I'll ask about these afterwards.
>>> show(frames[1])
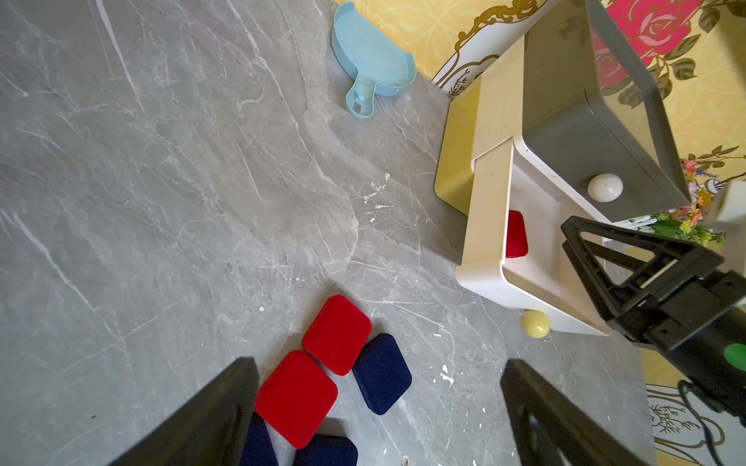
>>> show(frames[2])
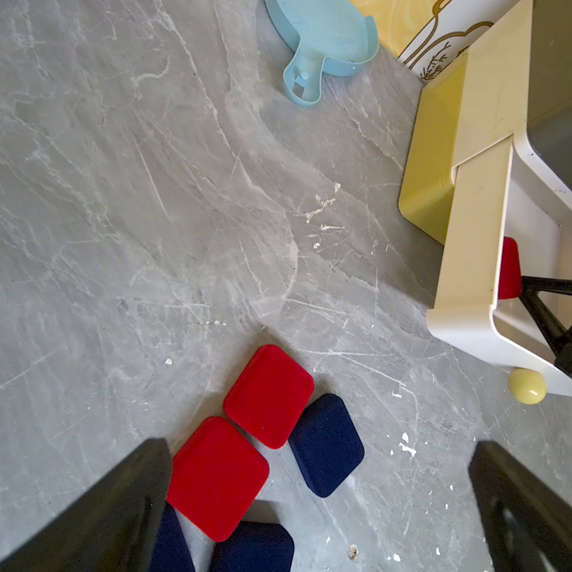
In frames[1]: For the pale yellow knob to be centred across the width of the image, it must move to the left.
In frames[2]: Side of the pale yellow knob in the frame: right.
